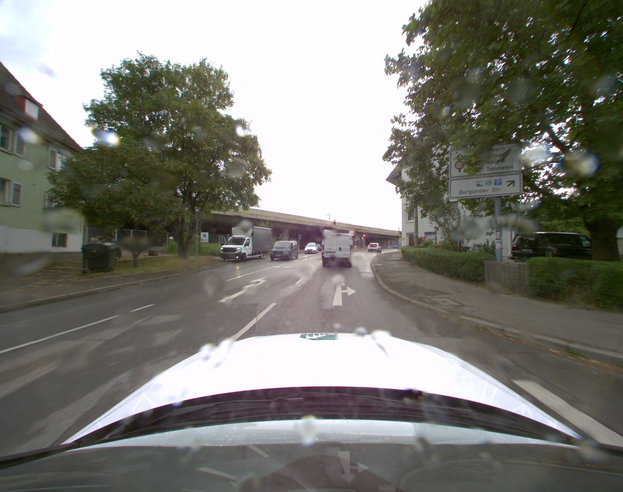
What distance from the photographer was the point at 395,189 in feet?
37.0

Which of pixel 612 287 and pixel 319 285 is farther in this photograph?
pixel 319 285

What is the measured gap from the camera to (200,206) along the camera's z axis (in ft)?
63.6

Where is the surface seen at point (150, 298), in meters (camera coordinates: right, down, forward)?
(-5.04, 1.62, 7.11)

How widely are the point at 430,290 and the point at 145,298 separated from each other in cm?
873

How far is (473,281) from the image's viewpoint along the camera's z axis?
8210mm

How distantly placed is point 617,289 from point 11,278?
58.7 ft

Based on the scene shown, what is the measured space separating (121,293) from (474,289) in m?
11.6

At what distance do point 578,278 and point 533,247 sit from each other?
880 centimetres

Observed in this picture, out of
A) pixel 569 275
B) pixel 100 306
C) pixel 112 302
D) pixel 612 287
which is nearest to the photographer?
pixel 612 287

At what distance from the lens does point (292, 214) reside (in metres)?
49.1

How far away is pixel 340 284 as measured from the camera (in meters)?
9.12

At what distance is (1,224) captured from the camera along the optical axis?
12.5 meters

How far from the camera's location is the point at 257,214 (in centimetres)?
4343

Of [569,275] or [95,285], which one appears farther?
[95,285]

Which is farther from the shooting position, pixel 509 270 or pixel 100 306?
pixel 509 270

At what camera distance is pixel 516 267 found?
642 centimetres

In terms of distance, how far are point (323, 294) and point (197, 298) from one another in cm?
380

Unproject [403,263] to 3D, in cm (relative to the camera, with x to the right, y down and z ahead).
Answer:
(613, 131, 1623)

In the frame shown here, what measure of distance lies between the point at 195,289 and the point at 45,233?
1481 centimetres

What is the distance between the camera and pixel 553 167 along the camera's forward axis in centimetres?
603

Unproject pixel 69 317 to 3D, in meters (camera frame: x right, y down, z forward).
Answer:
(-5.44, 1.60, 5.14)

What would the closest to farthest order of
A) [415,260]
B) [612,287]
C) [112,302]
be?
[612,287] < [112,302] < [415,260]
